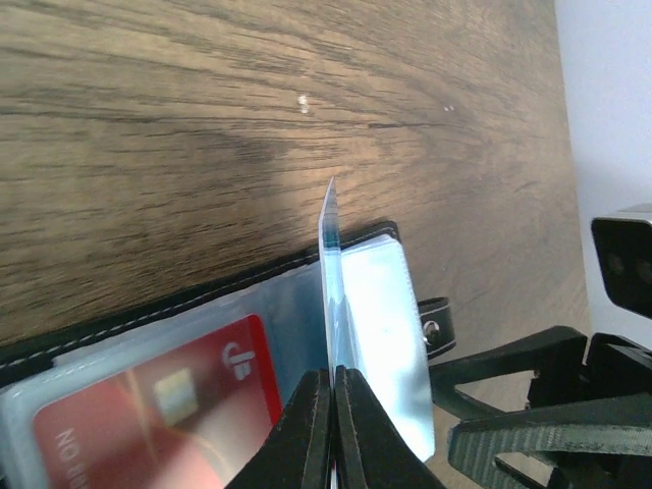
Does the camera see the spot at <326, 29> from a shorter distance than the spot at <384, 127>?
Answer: Yes.
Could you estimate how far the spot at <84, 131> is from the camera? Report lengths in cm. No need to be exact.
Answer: The estimated depth of the spot at <84, 131> from the camera is 9 centimetres.
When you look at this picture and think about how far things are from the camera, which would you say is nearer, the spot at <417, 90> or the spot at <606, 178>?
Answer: Between the spot at <606, 178> and the spot at <417, 90>, the nearer to the camera turns out to be the spot at <417, 90>.
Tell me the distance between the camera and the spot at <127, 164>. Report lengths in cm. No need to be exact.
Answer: The depth at the spot at <127, 164> is 10 centimetres.
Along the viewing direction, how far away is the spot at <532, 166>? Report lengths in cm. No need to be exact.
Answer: The depth of the spot at <532, 166> is 35 centimetres.
